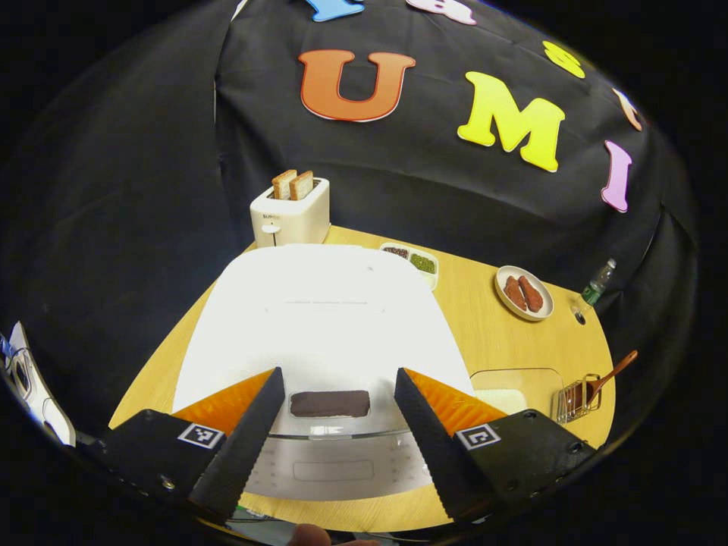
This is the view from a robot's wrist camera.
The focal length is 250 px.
Am I right that the counter at [517, 340] is closer to the camera than the point at [410, 189], or not?
Answer:
Yes
Looking at this photo, what's the depth of the point at [244, 175] in centimeters? Reply in plain English.
Answer:
Somewhere near 61.9 cm.
camera to the point at [323, 155] distance pls
Give it in centimeters. Reply in plain English.
Answer:
Roughly 57.4 cm from the viewpoint.
